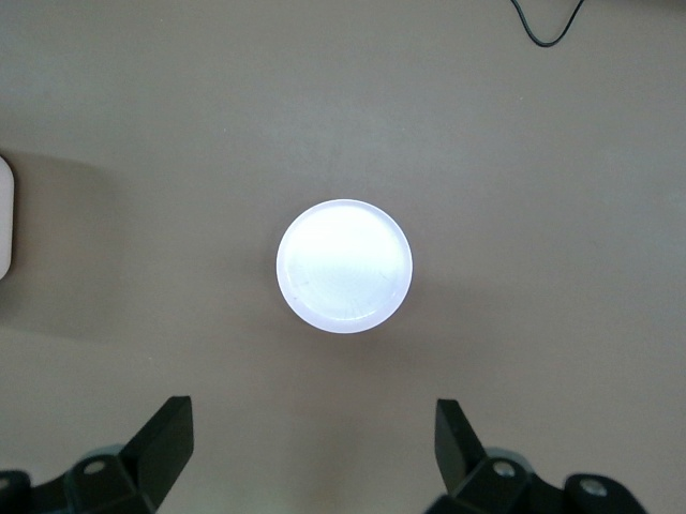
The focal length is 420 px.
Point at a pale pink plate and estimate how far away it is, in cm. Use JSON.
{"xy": [343, 267], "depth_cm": 58.0}
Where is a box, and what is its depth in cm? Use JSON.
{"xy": [5, 214], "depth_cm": 57.1}
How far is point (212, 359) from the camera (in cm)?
61.0
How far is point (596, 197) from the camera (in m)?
0.561
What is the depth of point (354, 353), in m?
0.602
